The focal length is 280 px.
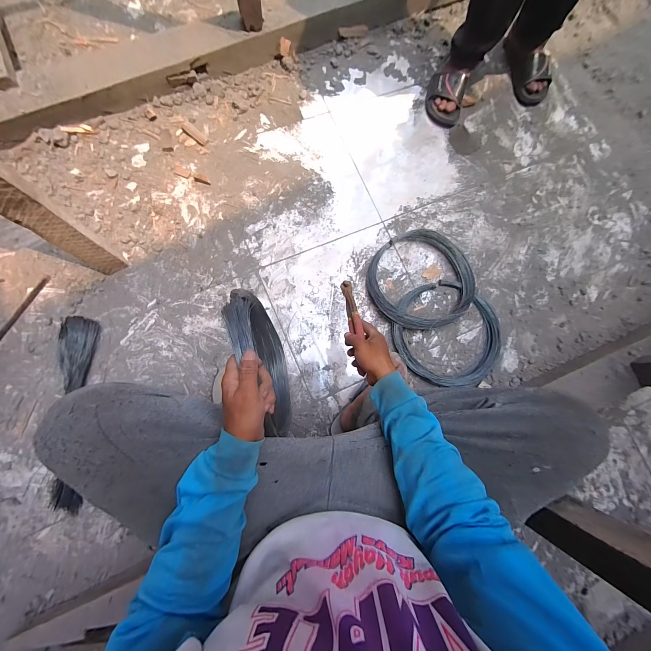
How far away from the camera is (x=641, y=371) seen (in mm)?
689

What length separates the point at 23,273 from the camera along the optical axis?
711mm

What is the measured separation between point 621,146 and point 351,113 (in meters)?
0.872

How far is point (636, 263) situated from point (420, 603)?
44.08 inches

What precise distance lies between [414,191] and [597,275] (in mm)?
602

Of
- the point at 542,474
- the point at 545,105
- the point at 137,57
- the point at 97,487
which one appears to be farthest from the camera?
the point at 545,105

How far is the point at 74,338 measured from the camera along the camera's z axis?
0.658 meters

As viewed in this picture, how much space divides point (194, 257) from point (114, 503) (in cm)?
60.3

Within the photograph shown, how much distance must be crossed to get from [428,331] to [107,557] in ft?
3.105

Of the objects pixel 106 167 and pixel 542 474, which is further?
pixel 106 167

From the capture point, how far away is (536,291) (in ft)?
2.678

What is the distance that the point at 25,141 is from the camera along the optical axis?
0.740m

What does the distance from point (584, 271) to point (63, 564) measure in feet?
5.079

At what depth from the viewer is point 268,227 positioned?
2.590 ft

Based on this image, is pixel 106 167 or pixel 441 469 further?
pixel 106 167

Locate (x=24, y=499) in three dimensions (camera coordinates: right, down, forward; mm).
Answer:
(-692, 400, 637)

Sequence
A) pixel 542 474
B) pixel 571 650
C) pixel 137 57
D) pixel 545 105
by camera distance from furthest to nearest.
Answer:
pixel 545 105
pixel 137 57
pixel 542 474
pixel 571 650

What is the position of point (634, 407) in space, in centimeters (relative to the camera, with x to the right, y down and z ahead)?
(87.9, 23.4, 78.7)

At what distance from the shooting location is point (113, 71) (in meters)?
0.787

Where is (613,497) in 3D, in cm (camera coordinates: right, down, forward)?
(78.4, 46.8, 75.4)

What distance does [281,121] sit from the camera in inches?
32.88

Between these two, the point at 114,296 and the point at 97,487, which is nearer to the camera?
the point at 97,487

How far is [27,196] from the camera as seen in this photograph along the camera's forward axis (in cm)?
46.0
